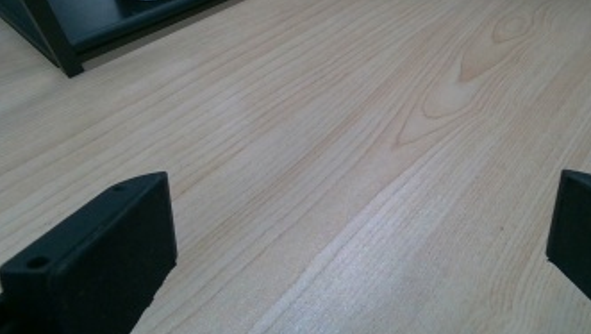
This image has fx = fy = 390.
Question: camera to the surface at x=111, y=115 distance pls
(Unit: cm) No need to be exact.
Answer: around 26 cm

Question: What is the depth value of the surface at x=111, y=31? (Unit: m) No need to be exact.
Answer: around 0.31 m

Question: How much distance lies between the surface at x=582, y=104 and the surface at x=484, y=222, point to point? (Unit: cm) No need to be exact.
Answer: around 15 cm

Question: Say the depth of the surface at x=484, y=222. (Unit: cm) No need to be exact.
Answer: around 20 cm

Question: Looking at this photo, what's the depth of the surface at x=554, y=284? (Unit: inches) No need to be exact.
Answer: around 7 in

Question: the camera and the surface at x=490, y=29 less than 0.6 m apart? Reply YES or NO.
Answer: YES

